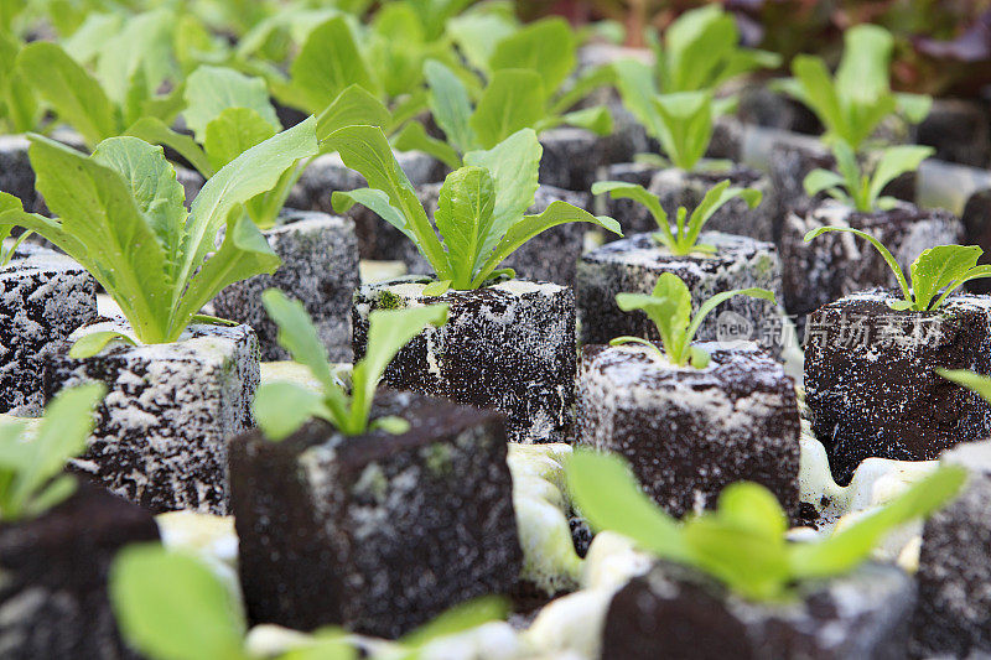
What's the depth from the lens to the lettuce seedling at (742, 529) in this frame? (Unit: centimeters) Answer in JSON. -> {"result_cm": 22.5}
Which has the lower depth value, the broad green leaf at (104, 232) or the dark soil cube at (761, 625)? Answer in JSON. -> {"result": "dark soil cube"}
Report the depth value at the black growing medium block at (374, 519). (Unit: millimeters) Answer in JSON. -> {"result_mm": 253}
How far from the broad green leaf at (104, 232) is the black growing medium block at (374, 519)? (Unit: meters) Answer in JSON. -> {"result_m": 0.086}
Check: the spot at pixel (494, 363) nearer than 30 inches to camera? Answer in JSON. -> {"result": true}
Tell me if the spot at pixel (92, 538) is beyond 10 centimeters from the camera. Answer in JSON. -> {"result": true}
